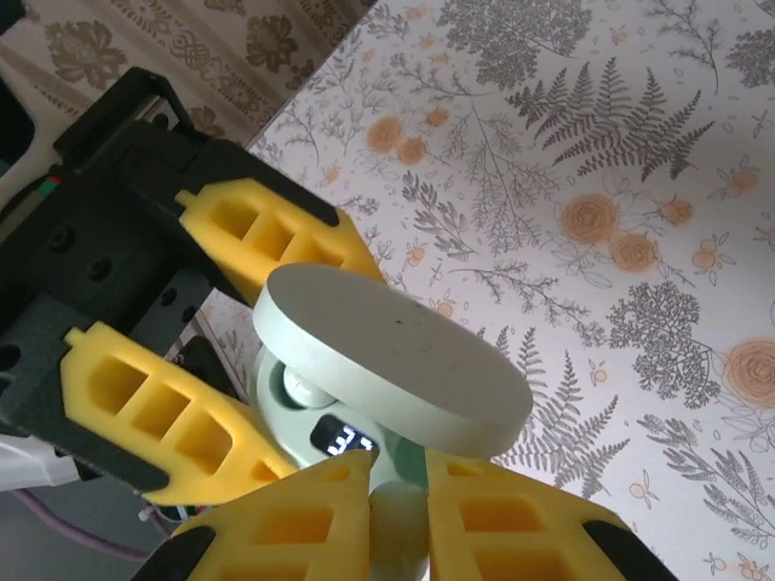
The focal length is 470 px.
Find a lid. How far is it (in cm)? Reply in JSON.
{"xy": [394, 360], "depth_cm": 8.8}
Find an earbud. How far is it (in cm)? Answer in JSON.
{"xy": [299, 390], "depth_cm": 10.6}
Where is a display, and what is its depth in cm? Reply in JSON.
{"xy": [332, 436], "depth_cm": 10.5}
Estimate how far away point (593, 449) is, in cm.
31.1
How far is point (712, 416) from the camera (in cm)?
28.7
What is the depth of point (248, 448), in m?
0.106
